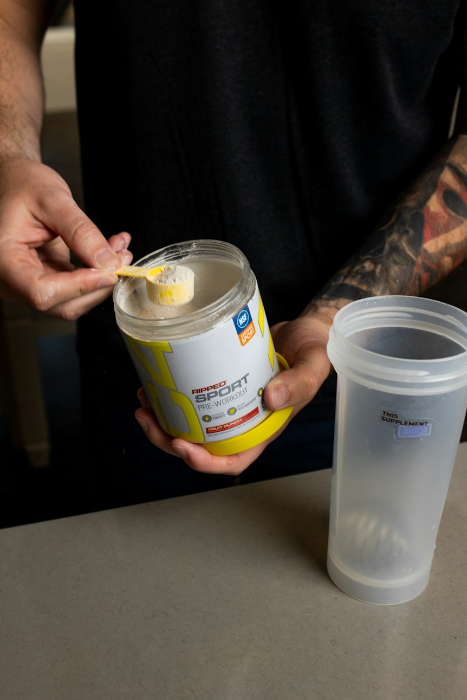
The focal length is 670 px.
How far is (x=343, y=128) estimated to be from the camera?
81cm

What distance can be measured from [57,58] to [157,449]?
1.16 metres

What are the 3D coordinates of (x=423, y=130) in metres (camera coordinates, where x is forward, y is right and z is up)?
(0.86, 0.24, 0.28)

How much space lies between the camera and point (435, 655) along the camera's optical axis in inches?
20.0

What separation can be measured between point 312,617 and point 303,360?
226 millimetres

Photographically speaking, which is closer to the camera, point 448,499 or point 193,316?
point 193,316

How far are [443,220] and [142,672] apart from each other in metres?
0.60

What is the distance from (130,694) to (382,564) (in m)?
0.22

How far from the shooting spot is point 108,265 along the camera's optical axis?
1.81ft

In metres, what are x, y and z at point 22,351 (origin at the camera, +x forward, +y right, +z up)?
(1.65, -0.52, 0.00)

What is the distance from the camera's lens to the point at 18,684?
0.50 metres

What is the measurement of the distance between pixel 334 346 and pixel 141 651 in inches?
11.2

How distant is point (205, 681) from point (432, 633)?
19cm

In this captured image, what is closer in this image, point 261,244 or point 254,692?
point 254,692

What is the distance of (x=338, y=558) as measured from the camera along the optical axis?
22.2 inches

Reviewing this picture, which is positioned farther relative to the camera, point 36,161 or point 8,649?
point 36,161

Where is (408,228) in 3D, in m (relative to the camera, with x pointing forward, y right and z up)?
(0.80, 0.21, 0.15)

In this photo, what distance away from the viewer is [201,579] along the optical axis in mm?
582

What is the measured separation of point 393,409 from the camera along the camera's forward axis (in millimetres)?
487

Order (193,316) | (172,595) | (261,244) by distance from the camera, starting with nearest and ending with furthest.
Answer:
(193,316) → (172,595) → (261,244)

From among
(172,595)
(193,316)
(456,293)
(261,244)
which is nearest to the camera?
(193,316)

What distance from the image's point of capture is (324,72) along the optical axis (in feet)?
2.54

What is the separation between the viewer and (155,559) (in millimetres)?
605
